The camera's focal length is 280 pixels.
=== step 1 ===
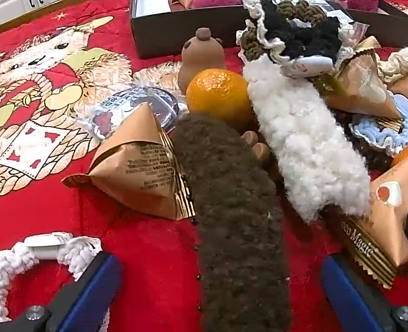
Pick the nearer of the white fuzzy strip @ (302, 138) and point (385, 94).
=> white fuzzy strip @ (302, 138)
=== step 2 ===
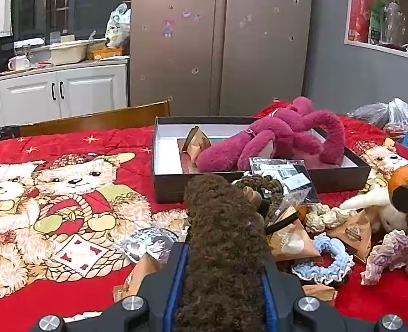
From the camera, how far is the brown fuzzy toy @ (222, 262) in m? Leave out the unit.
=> 0.090
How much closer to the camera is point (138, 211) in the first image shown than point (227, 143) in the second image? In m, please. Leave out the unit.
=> 0.267
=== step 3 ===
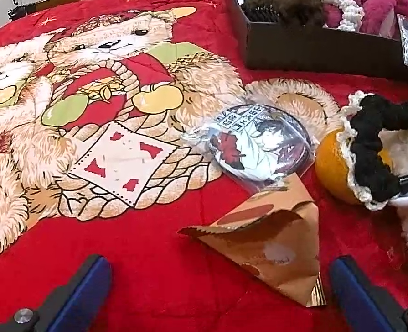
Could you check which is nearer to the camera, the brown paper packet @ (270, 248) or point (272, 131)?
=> brown paper packet @ (270, 248)
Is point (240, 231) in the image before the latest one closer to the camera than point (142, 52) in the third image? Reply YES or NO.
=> YES
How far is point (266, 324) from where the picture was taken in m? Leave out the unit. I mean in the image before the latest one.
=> 0.075
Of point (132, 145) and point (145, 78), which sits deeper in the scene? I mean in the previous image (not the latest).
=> point (145, 78)
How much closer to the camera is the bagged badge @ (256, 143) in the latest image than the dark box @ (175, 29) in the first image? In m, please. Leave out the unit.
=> 0.066
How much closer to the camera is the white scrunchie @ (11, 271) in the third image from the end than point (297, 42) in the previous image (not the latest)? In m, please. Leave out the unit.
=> 1.195
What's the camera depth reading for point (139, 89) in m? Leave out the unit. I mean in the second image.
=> 1.272
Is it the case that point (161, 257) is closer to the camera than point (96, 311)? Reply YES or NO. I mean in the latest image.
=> NO
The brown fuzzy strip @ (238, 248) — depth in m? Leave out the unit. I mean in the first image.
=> 0.086
